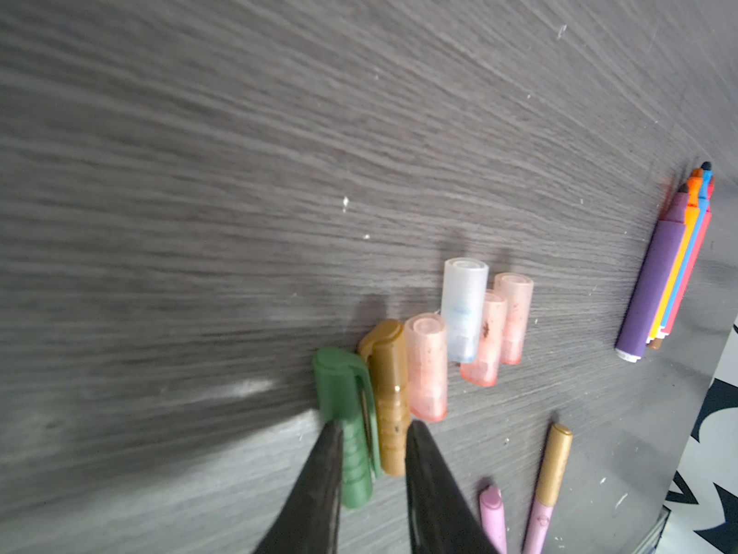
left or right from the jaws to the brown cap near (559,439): Right
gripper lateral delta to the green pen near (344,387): Left: 0.008 meters
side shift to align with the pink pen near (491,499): Right: 0.068 meters
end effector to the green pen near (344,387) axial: 0.007 meters
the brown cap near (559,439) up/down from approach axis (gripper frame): Down: 0.099 meters
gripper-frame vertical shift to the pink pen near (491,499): Down: 0.101 meters
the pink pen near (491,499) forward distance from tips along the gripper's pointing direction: 0.038 meters
